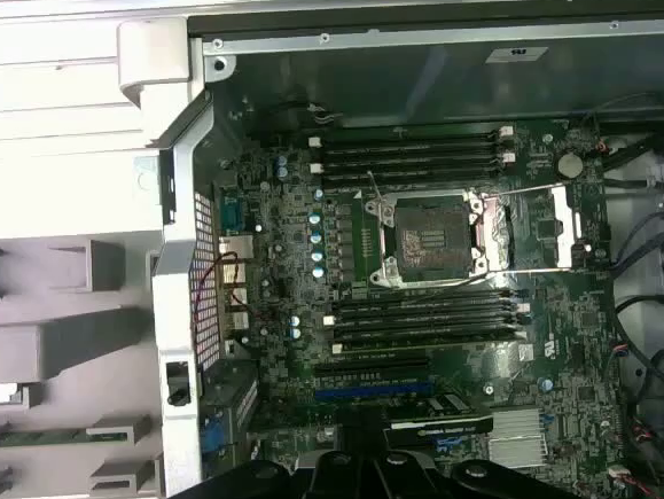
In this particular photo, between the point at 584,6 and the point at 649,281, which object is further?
the point at 649,281

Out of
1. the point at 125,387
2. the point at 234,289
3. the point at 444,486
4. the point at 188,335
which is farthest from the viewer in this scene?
the point at 125,387

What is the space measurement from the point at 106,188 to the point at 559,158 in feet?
1.215

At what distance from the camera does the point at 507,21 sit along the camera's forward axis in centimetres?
21.3

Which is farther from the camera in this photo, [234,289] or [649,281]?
[649,281]

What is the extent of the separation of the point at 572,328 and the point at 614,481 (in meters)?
0.125

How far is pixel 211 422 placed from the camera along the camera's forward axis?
0.772ft

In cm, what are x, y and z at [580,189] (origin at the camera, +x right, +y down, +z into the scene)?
(20.1, -4.8, 36.4)

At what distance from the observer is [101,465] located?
358mm

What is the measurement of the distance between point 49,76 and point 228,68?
0.258 meters

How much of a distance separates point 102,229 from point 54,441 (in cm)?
16.6

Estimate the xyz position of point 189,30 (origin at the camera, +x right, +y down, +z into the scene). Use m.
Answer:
(-0.066, -0.101, 0.210)

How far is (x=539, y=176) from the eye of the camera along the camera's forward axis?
1.193 feet

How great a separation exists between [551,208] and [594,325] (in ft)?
0.327

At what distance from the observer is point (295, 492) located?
0.344 ft

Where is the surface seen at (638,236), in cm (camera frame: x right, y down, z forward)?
(25.4, -1.1, 37.2)

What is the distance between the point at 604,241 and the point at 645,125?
0.361ft

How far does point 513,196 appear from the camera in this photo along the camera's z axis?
0.362 meters

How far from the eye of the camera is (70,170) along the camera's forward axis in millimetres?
375

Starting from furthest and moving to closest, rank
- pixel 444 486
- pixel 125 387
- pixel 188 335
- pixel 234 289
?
pixel 125 387 → pixel 234 289 → pixel 188 335 → pixel 444 486

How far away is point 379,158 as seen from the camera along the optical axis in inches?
14.19

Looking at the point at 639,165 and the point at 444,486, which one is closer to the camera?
the point at 444,486

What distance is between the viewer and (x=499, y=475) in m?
0.106
